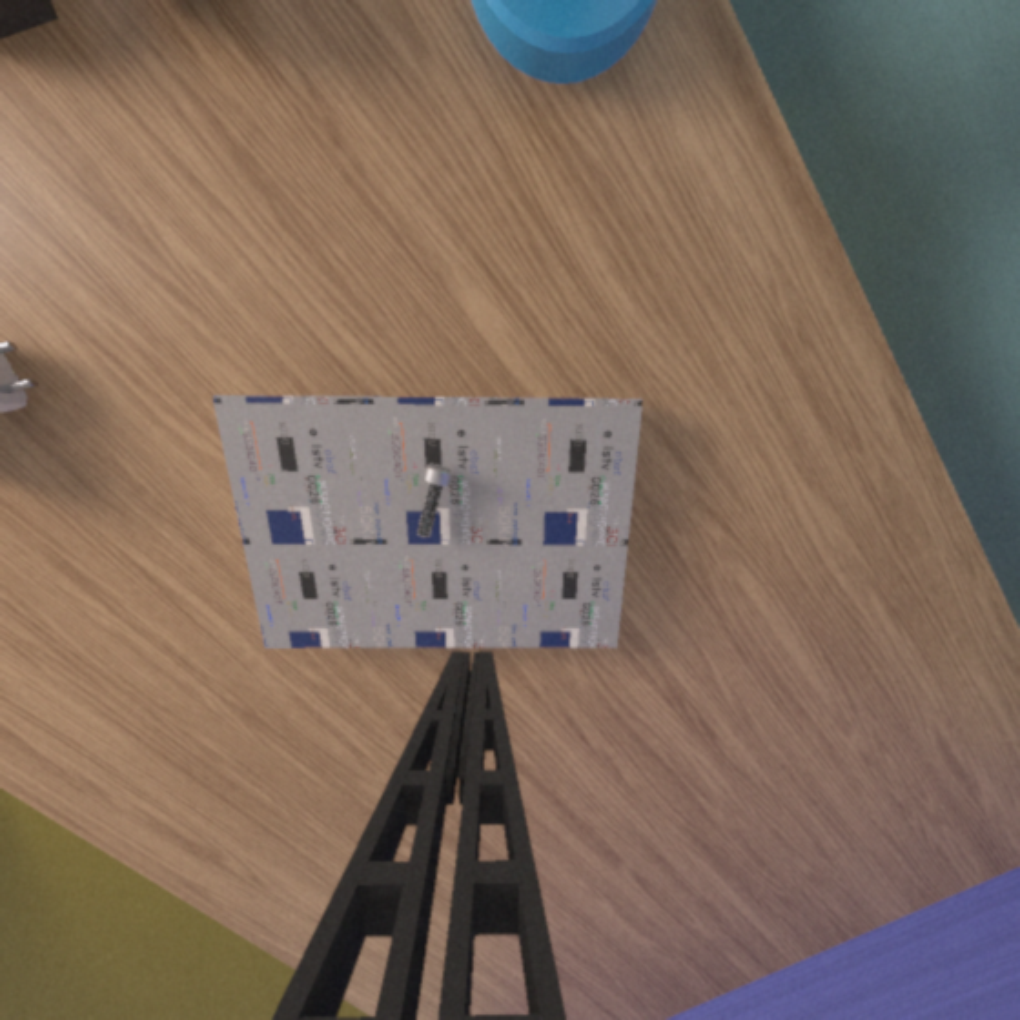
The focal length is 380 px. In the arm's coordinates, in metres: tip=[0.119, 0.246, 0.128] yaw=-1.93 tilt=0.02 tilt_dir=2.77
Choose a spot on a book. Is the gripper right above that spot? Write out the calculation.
Book: at (487, 543)
Going straight down, the gripper lands at: (488, 534)
Gap right in the picture ≈ 0.000 m
Gap up in the picture ≈ -0.006 m
Picture right, in the arm's axes = (cos(yaw), sin(yaw)) = (cos(-1.93), sin(-1.93)) = (-0.352, -0.936)
Picture up, in the arm's axes = (-sin(yaw), cos(yaw)) = (0.936, -0.352)
Move = gap right × picture right + gap up × picture up = 0.000 × (-0.352, -0.936) + (-0.006) × (0.936, -0.352) = (-0.006, 0.002) m
New position = tip + move = (0.119, 0.246) + (-0.006, 0.002) = (0.113, 0.248) m
Length of the move = √((-0.006)² + 0.002²) = 0.006 m
Lined up (within 0.02 m)? 0.006 < 0.02, so yes
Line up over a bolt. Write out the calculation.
Bolt: at (432, 498)
Going straight down, the gripper lands at: (488, 534)
Gap right in the picture ≈ -0.029 m
Gap up in the picture ≈ 0.026 m
Picture right, in the arm's axes = (cos(yaw), sin(yaw)) = (cos(-1.93), sin(-1.93)) = (-0.352, -0.936)
Picture up, in the arm's axes = (-sin(yaw), cos(yaw)) = (0.936, -0.352)
Move = gap right × picture right + gap up × picture up = -0.029 × (-0.352, -0.936) + 0.026 × (0.936, -0.352) = (0.035, 0.018) m
New position = tip + move = (0.119, 0.246) + (0.035, 0.018) = (0.154, 0.264) m
Length of the move = √(0.035² + 0.018²) = 0.039 m
Lined up to begin with (within 0.02 m)? 0.039 ≥ 0.02, so no
